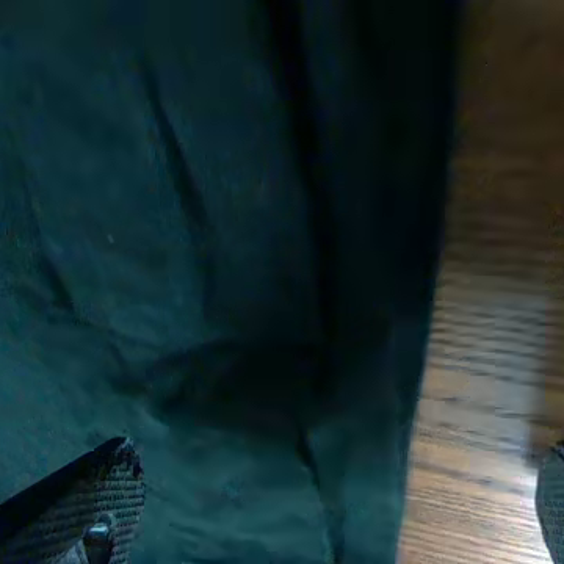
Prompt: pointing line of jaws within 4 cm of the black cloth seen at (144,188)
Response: no

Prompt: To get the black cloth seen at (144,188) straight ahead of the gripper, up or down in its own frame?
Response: Move the gripper up.

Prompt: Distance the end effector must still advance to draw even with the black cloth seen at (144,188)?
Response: 2.1 cm more.

